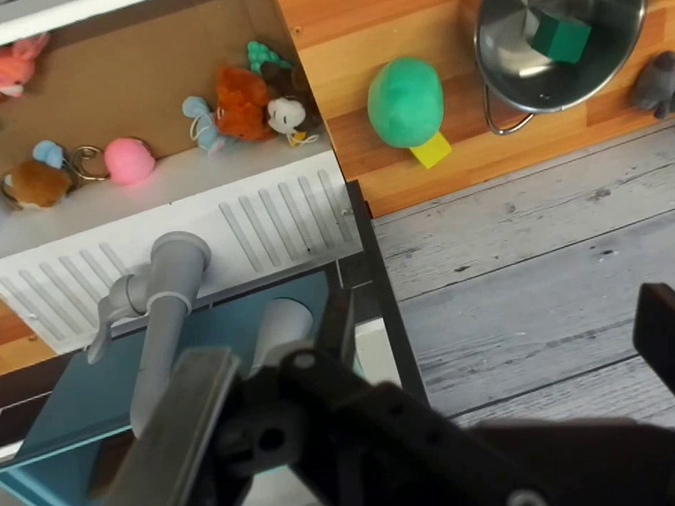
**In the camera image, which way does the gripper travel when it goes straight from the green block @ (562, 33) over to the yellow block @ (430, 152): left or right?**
Left.

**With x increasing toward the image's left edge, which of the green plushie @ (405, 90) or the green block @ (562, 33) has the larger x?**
The green plushie.

